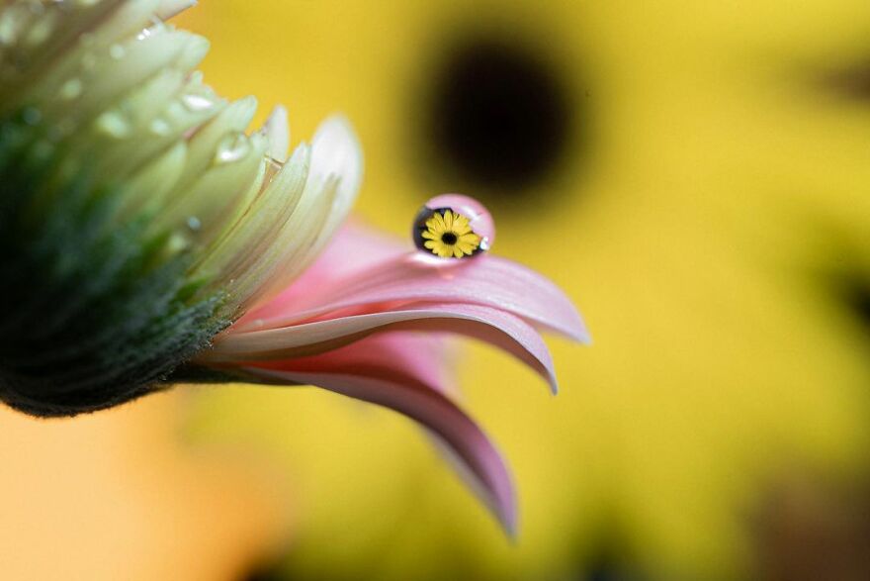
Question: How far from the camera would you say the curved pink petal tip near (410, 398) is?
Answer: 73 millimeters.

Question: Please report the distance between the lens and the pink petal near (416, 286).
Answer: 69 millimeters.

Question: What's the range from the camera to the tiny water bead near (454, 227)?
Answer: 70 millimeters.

